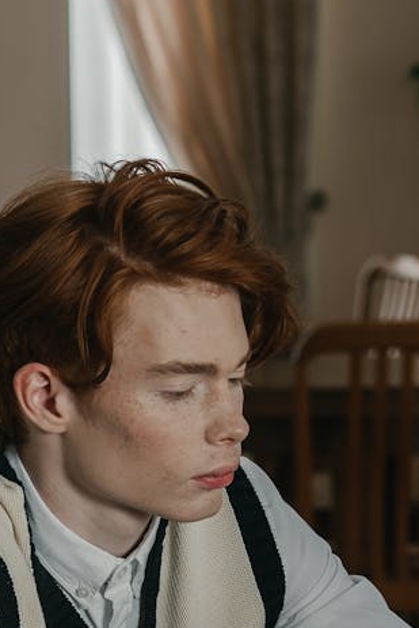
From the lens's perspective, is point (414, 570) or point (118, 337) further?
point (414, 570)

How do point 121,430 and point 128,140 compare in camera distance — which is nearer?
point 121,430

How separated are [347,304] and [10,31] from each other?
4045 millimetres

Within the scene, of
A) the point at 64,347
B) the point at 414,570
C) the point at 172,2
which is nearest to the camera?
the point at 64,347

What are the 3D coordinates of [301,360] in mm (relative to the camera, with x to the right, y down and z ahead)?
(172, 86, 3640)

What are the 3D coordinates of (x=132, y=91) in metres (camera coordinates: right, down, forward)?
(-0.28, -0.79, 7.04)

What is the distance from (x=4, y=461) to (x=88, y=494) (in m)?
0.07

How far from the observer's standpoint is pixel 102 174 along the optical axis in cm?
147

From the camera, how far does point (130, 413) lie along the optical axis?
1.42 m

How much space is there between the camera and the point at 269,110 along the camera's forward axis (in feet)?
23.1

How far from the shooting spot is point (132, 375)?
1412 mm

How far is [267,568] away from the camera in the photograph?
1524 millimetres

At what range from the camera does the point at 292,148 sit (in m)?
7.08

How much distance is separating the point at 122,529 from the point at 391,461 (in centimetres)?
329

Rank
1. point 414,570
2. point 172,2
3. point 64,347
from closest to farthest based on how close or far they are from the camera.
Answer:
point 64,347, point 414,570, point 172,2

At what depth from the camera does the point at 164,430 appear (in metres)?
1.41

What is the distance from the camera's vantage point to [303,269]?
7.15 metres

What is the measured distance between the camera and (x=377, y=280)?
594 centimetres

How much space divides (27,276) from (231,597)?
0.98ft

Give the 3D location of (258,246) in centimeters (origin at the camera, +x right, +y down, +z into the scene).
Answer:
(4, -5, 147)

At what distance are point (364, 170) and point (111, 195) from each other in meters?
5.80

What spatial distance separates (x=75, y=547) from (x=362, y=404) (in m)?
2.40

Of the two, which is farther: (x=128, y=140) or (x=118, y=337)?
(x=128, y=140)
